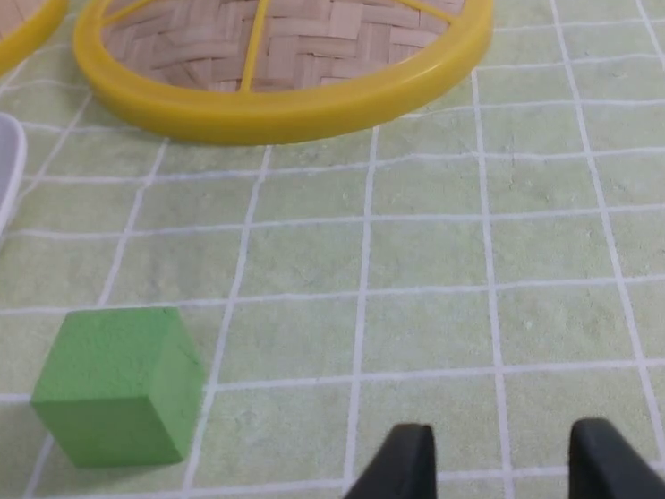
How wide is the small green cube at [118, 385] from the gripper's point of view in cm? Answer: 5.2 centimetres
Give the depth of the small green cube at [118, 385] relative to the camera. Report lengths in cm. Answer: 22.9 centimetres
